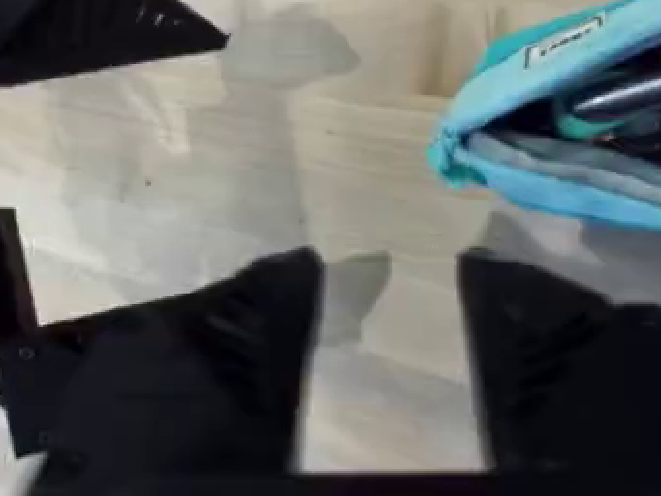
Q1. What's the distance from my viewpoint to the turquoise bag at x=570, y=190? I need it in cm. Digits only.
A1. 22.7

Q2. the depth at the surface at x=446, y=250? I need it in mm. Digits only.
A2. 348

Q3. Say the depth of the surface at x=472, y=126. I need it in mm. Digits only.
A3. 247

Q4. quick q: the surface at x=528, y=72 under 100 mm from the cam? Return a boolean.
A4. false

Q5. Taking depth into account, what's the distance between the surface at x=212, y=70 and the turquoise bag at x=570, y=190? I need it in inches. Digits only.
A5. 10.0

